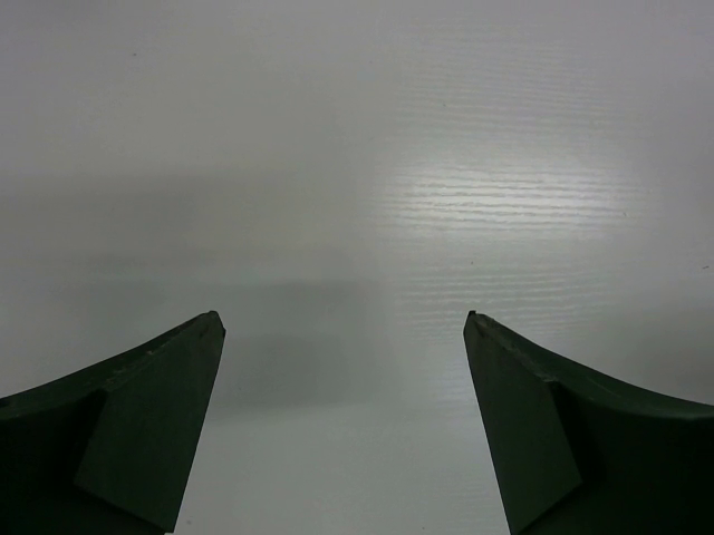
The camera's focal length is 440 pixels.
**Question:** Point (425, 137) is how far from the camera?
**Answer:** 9.1 inches

**Question:** Give me the range from the camera to point (172, 240).
**Answer:** 9.0 inches

**Question:** Distance of point (517, 122) from the lens?
**Answer:** 9.2 inches

**Question:** Straight-line distance, point (425, 137) to point (172, 240)?
**Answer:** 5.6 inches

